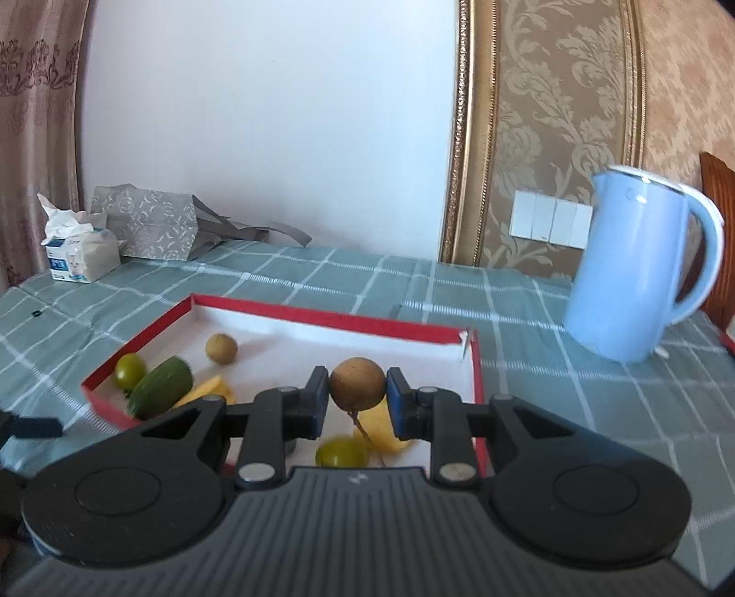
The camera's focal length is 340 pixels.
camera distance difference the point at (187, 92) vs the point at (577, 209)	6.6 inches
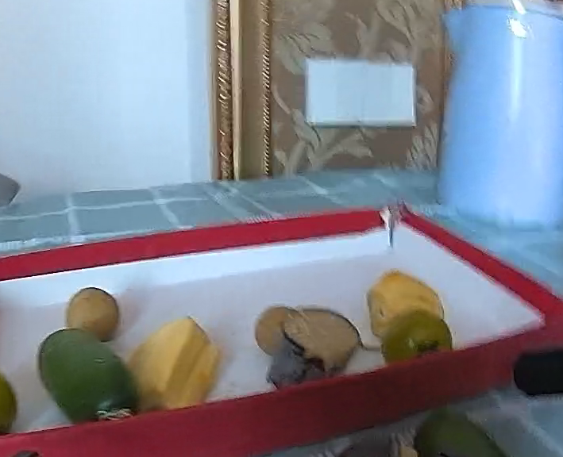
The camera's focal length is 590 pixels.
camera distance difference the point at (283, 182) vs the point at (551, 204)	4.9 inches
